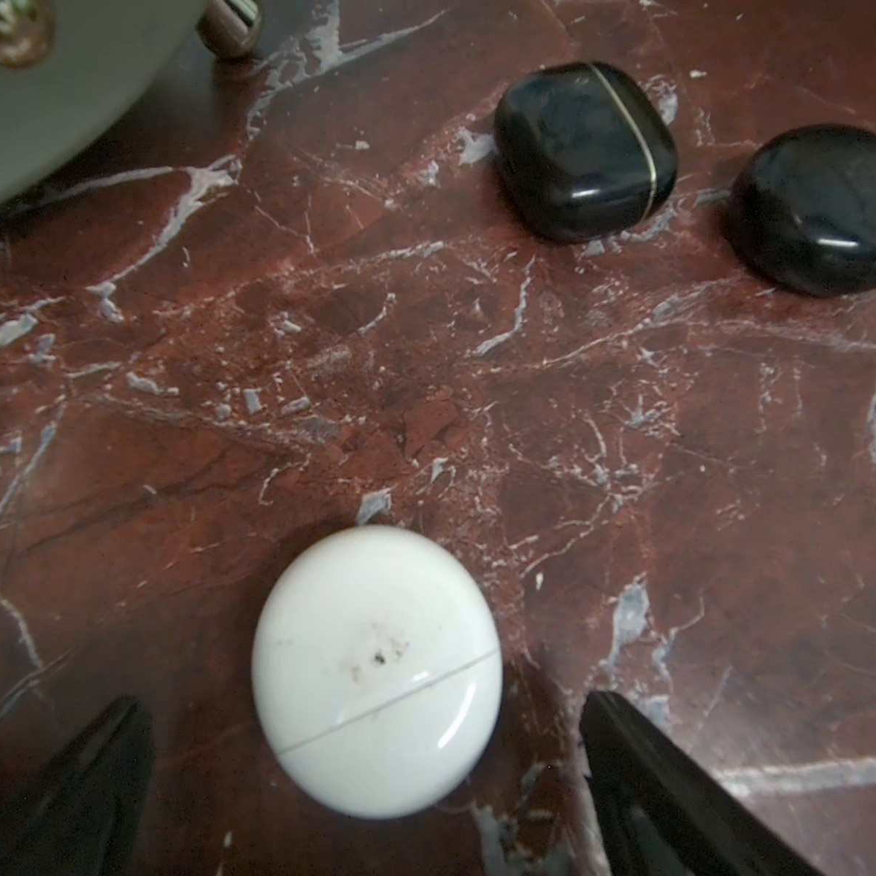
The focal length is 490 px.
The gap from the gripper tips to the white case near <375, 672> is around 1 centimeter.
